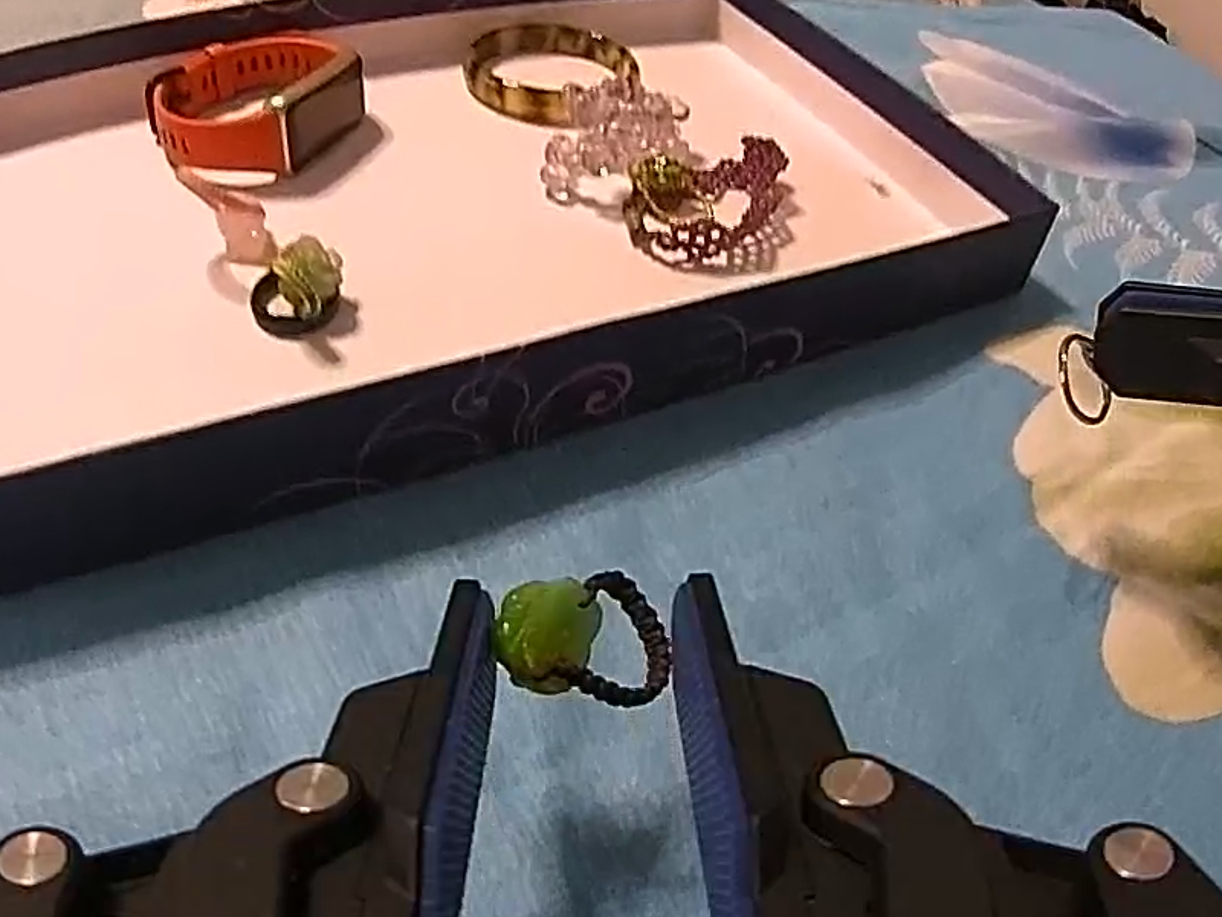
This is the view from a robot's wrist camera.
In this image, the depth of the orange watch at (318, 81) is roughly 26cm.
